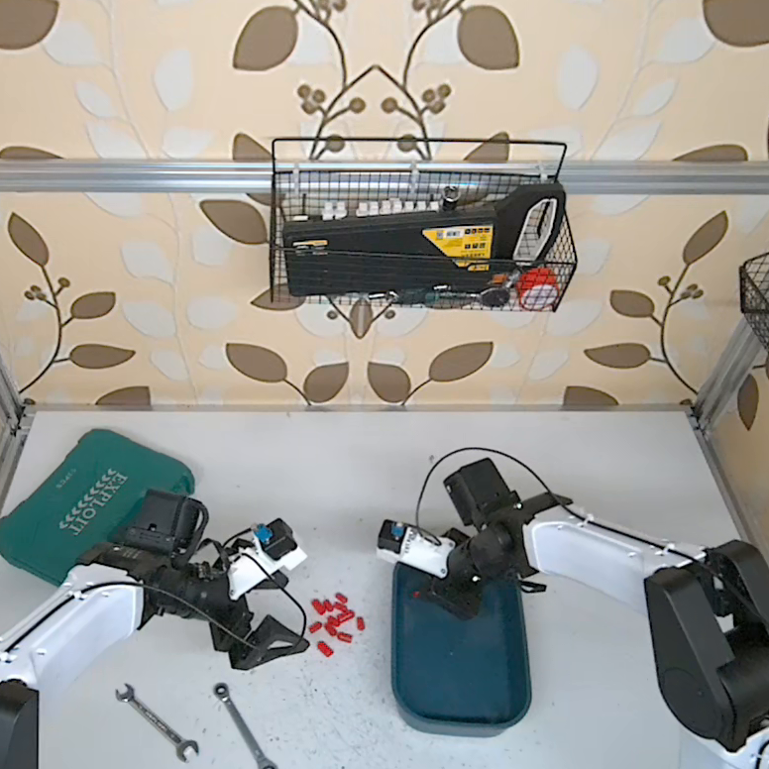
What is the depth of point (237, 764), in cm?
86.4
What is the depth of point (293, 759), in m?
0.867
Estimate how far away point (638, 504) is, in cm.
110.9
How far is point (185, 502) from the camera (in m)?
0.745
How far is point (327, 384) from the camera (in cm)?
122.8
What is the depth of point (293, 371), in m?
1.212
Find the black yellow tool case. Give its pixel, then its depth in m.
(465, 246), 0.849 m
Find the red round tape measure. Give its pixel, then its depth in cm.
(537, 286), 87.8 cm
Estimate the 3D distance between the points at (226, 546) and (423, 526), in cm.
25.3
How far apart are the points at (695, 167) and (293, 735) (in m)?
0.874
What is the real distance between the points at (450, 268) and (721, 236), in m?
0.445
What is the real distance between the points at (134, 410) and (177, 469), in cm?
22.4
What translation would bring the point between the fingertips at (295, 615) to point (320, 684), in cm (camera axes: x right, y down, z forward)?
3.0, 10.3, 8.3
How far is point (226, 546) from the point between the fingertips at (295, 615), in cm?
14.3
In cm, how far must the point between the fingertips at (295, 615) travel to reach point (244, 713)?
15.8
